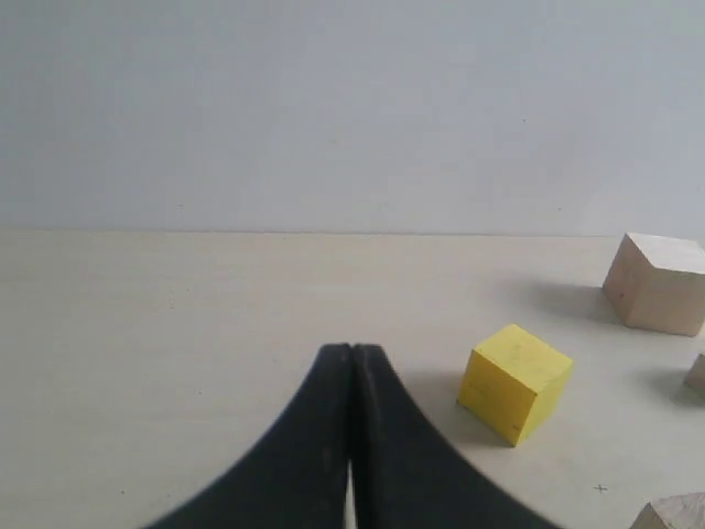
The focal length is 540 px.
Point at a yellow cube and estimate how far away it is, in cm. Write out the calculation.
Pixel: (514, 379)
Edges: (486, 422), (538, 339)
Apparent size = sqrt((538 - 486)^2 + (422 - 339)^2) = 98 px
Real size: about 8.1 cm
Distance from the camera = focal length * real size / apparent size = 540 * 8.1 / 98 = 44.6 cm
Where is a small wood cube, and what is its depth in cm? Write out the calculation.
Pixel: (654, 283)
Edges: (650, 329), (663, 237)
Apparent size = sqrt((663 - 650)^2 + (329 - 237)^2) = 93 px
Real size: about 10.4 cm
Distance from the camera = focal length * real size / apparent size = 540 * 10.4 / 93 = 60.4 cm
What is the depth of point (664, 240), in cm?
61.5
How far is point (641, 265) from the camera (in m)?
0.580
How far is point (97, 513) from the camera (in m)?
0.344
